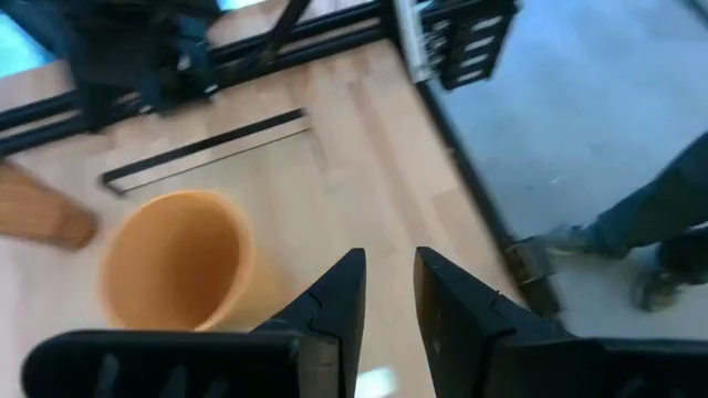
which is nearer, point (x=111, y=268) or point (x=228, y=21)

point (x=111, y=268)

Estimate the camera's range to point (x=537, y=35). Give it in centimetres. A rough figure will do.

158 cm

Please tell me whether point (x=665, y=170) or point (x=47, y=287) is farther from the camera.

point (x=665, y=170)

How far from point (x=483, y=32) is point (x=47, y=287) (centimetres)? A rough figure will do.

79 cm

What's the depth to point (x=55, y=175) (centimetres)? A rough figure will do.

55 cm

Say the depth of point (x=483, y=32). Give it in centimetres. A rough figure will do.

64 cm

